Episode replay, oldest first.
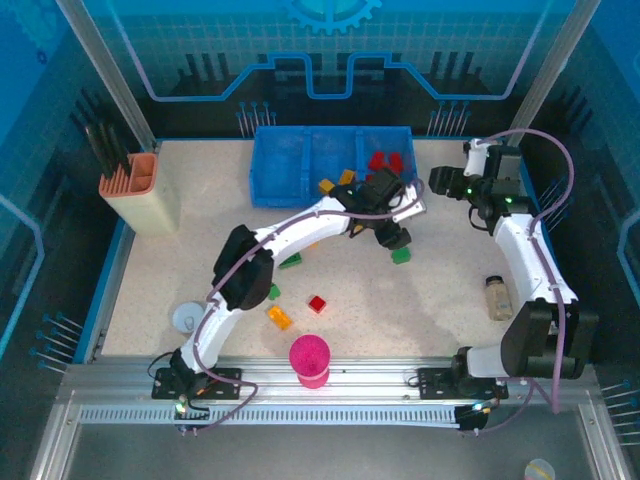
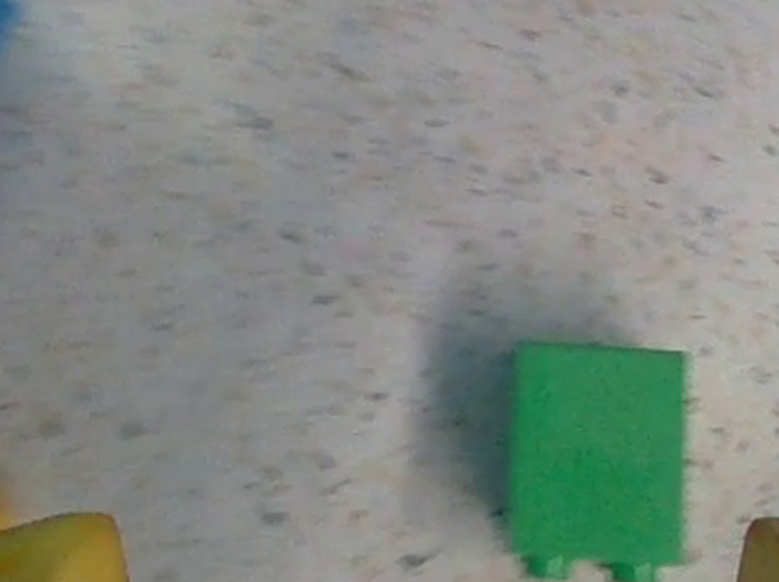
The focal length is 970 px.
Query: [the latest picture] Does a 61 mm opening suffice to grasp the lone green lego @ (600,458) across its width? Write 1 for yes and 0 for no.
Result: 1
